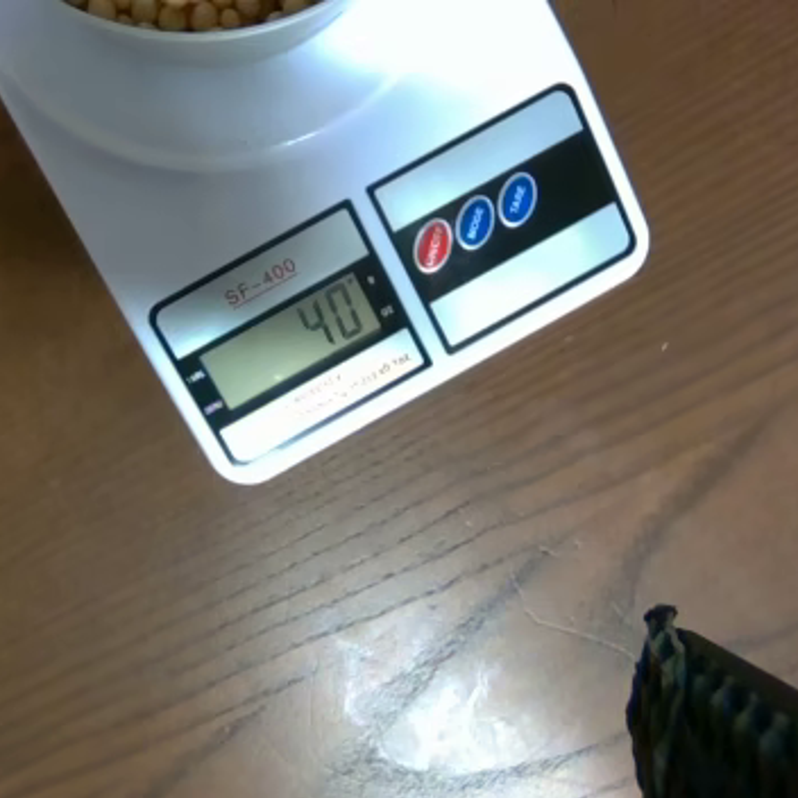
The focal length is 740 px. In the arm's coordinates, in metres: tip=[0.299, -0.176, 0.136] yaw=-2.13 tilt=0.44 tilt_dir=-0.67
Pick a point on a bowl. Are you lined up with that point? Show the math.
Bowl: at (250, 44)
Spot straight below the gripper: (269, 503)
Offset right in the picture ≈ -0.006 m
Offset up in the picture ≈ 0.119 m
Picture right, in the arm's axes = (cos(yaw), sin(yaw)) = (cos(-2.13), sin(-2.13)) = (-0.531, -0.848)
Picture up, in the arm's axes = (-sin(yaw), cos(yaw)) = (0.848, -0.531)
Move = offset right × picture right + offset up × picture up = -0.006 × (-0.531, -0.848) + 0.119 × (0.848, -0.531) = (0.104, -0.058) m
Target = tip + move = (0.299, -0.176) + (0.104, -0.058) = (0.403, -0.234) m
Length of the move = √(0.104² + (-0.058)²) = 0.119 m
Lined up (within 0.02 m)? 0.119 ≥ 0.02, so no
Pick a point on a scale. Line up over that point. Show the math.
Scale: at (350, 205)
Spot straight below the gripper: (269, 503)
Offset right in the picture ≈ 0.022 m
Offset up in the picture ≈ 0.091 m
Picture right, in the arm's axes = (cos(yaw), sin(yaw)) = (cos(-2.13), sin(-2.13)) = (-0.531, -0.848)
Picture up, in the arm's axes = (-sin(yaw), cos(yaw)) = (0.848, -0.531)
Move = offset right × picture right + offset up × picture up = 0.022 × (-0.531, -0.848) + 0.091 × (0.848, -0.531) = (0.065, -0.067) m
Target = tip + move = (0.299, -0.176) + (0.065, -0.067) = (0.364, -0.243) m
Length of the move = √(0.065² + (-0.067)²) = 0.093 m
Lined up before moving (within 0.02 m)? 0.093 ≥ 0.02, so no
